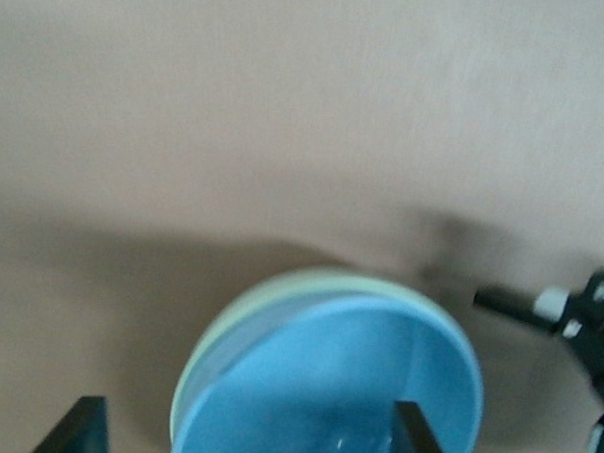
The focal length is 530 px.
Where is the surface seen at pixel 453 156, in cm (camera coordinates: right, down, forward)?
(7.2, -3.3, 25.5)

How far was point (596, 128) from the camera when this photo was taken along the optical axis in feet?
0.86

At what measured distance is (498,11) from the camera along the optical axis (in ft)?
0.78

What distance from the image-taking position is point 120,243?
0.802 ft

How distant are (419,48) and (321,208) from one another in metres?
0.08

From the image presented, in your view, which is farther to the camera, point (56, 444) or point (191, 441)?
point (191, 441)

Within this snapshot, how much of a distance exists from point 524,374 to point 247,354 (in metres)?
0.19

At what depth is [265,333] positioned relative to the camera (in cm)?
18.0

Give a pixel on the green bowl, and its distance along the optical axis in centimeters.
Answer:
[287,287], 21.1 centimeters

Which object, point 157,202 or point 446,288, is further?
point 446,288

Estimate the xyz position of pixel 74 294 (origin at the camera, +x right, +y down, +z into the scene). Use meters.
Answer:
(-0.109, 0.032, 0.249)

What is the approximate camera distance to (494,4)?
236 millimetres

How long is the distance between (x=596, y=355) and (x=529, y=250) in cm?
7.3

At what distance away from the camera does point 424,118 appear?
0.25 metres

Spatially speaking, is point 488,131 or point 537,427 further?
point 537,427

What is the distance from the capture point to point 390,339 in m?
0.26

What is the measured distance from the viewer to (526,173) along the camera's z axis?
26.3 cm

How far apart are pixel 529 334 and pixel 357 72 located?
6.76 inches
